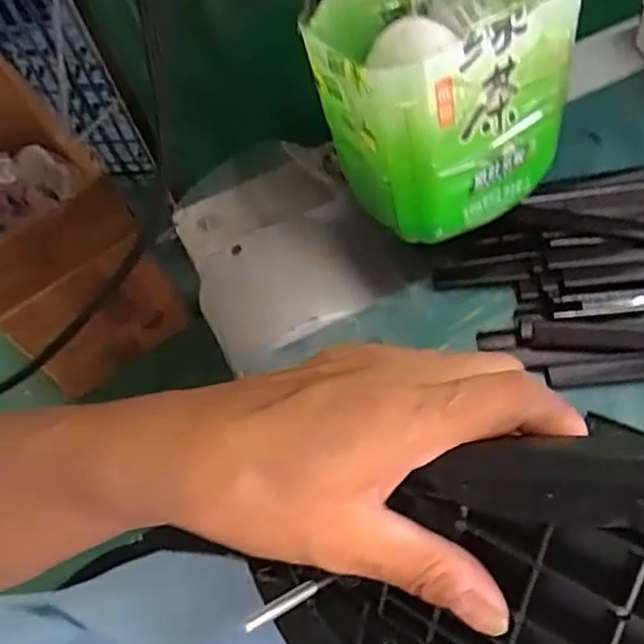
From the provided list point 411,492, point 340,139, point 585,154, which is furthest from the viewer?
point 585,154

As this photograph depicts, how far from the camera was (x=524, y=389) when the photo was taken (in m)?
0.190

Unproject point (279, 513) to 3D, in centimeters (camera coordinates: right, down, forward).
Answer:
(-1.2, 5.5, 18.9)

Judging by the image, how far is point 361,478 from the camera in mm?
187

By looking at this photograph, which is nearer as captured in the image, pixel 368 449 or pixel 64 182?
pixel 368 449

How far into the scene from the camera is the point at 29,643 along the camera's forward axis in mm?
381

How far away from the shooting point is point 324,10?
30.7 centimetres

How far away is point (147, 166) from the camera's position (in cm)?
159.0

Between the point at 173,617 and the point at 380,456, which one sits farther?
the point at 173,617

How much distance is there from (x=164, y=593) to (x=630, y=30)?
0.471 meters

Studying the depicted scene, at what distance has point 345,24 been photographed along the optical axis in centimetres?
31.8

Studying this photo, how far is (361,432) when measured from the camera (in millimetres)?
184

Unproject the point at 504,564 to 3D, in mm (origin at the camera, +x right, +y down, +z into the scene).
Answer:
(56, 74, 194)

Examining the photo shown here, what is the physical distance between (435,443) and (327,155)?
0.264 meters

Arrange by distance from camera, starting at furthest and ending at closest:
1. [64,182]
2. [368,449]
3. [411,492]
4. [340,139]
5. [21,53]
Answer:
[21,53] > [64,182] > [340,139] > [411,492] > [368,449]

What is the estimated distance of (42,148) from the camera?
1.239 meters

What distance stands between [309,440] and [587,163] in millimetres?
285

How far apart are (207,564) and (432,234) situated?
0.251m

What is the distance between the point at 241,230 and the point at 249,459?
22.3 centimetres

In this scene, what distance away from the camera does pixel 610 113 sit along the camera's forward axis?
1.370 feet

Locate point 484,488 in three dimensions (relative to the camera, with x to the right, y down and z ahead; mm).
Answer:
(48, 49, 190)

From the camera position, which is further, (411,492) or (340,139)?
(340,139)

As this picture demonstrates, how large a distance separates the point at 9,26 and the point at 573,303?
1.276 metres
